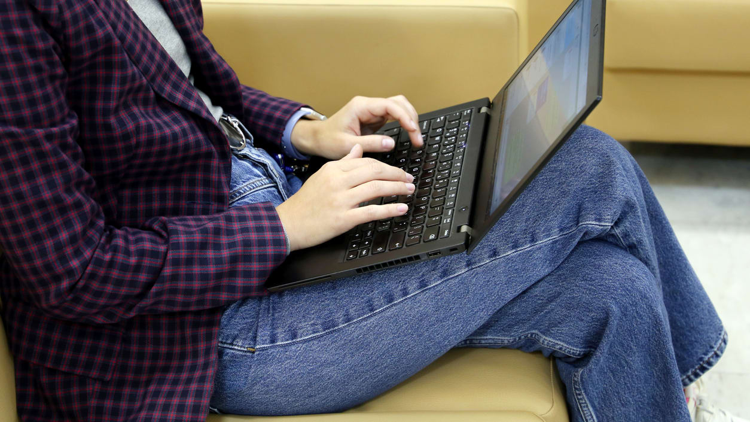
[request] camera to the laptop keyboard distance pls
[reply] 1153 mm
[request] What is the depth value of the spot at pixel (674, 270)?
[reply] 1222 mm
[request] Depth reading at the spot at pixel (173, 157)?
[reply] 1100 mm
[request] What's the z-distance of the black laptop base from the camera?
[reply] 1101 mm
[request] Does the spot at pixel (293, 287) lie beyond 1600 mm of the camera?
[reply] no
